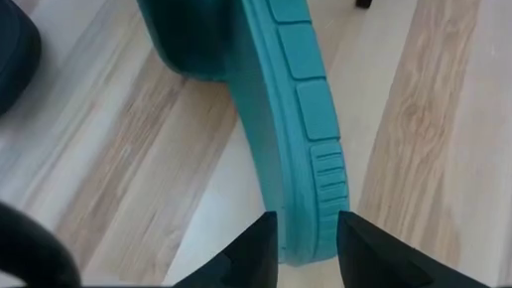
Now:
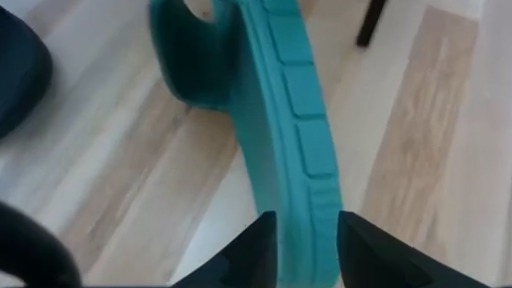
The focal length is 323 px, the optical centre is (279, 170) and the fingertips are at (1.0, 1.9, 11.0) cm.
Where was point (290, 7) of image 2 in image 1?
out of view
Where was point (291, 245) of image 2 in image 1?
[293, 210]
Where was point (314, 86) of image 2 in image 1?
[312, 46]
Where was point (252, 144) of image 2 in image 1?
[251, 114]
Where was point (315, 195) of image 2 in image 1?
[317, 159]
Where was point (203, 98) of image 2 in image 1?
[198, 69]
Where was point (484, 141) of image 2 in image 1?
[491, 103]
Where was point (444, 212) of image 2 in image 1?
[449, 177]
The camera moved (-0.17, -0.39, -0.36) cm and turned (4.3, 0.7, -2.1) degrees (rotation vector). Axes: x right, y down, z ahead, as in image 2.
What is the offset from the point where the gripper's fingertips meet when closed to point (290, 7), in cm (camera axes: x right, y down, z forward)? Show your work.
Match in image 1: out of view, so can't triangulate
Estimated depth: about 14.4 cm
Right of the camera = (x - centre x) * depth / focal length = (290 - 279) * 14.4 / 323 = 0.5 cm
Down from the camera = (y - centre y) * depth / focal length = (7 - 170) * 14.4 / 323 = -7.3 cm
Offset = (right, down, depth) - fingertips = (0.5, -7.3, 14.4) - (1.0, 1.9, 11.0) = (-0.5, -9.2, 3.4) cm
Between the fingers? no
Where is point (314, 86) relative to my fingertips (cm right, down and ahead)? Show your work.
Match in image 1: (312, 46)
Lens distortion: small
With the camera's turn undone = (312, 46) rotated by (-4.3, -0.7, 2.1) degrees = (311, 74)
Disparity in y = 74 - 86 = -12 px
Pixels from centre = 74 - 170 = -96 px
Depth = (focal length * move down - pixels from centre * move ahead) / disparity = (323 * (-0.39) - (-96) * (-0.36)) / (-12) = (-125.97 - 34.56) / (-12) = -160.53 / (-12) = 13.4 cm
Right of the camera = (x - centre x) * depth / focal length = (314 - 279) * 13.4 / 323 = 1.5 cm
Down from the camera = (y - centre y) * depth / focal length = (86 - 170) * 13.4 / 323 = -3.5 cm
Offset = (right, down, depth) - fingertips = (1.5, -3.5, 13.4) - (1.0, 1.9, 11.0) = (0.5, -5.4, 2.4) cm
Between the fingers? no
